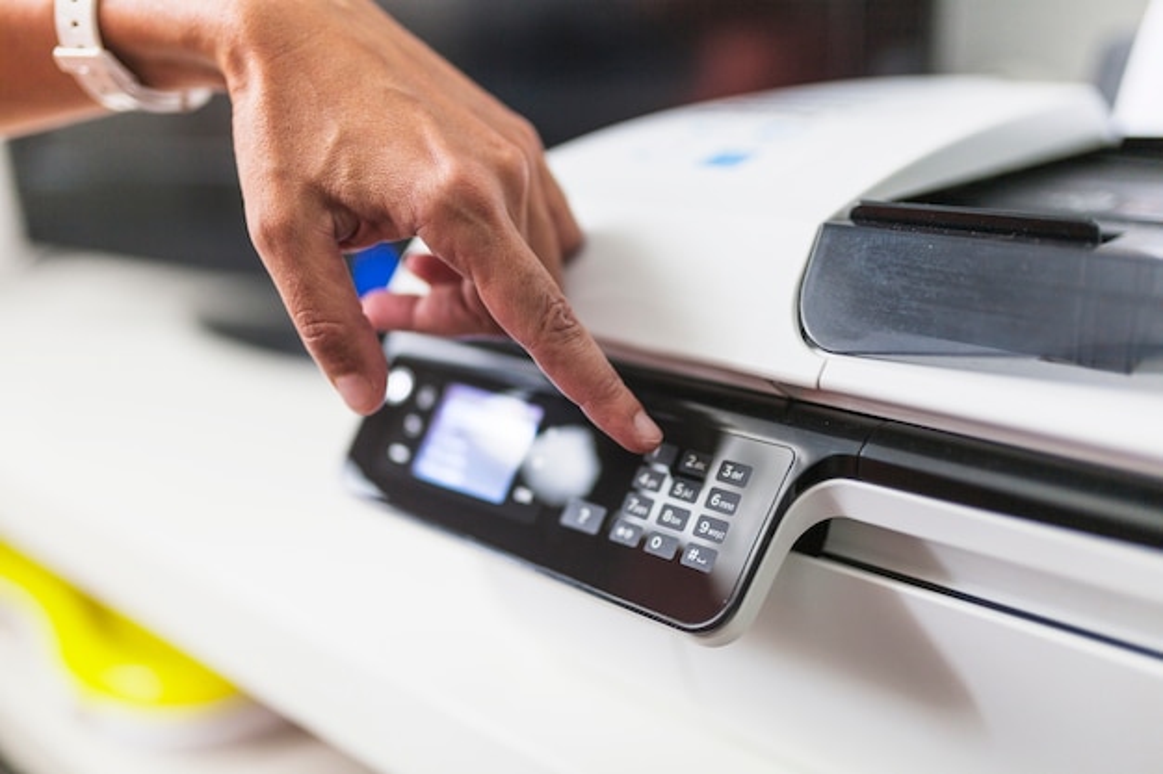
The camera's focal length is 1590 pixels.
Question: Estimate the keypad's real width, not how big it looks in the image.
Answer: 4 centimetres

Question: I'd like to know the width of the lcd display screen.
Answer: 4 centimetres

Question: Quick check: how far is the lcd display screen at (476, 442) from the black control panel at (582, 479)?
Answer: 5 centimetres

Question: How long is the keypad physically?
Answer: 6 centimetres

Question: Give me the depth of the keypad.
Answer: 50 centimetres

